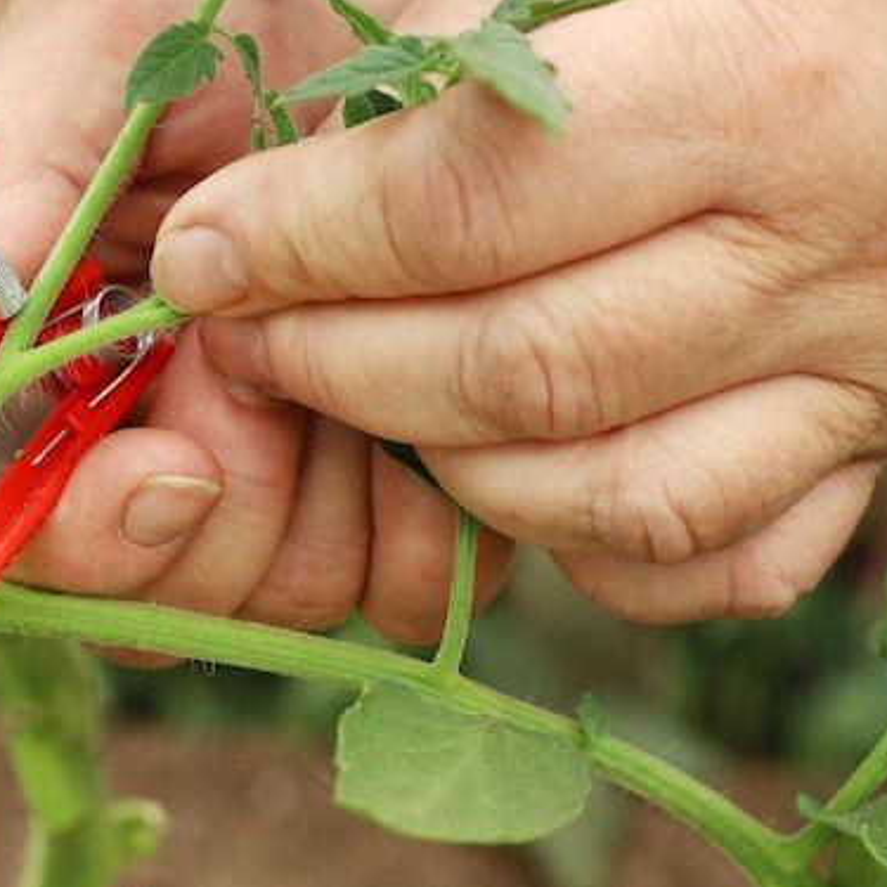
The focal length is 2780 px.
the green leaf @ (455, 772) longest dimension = 28 mm
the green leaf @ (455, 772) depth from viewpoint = 312 mm
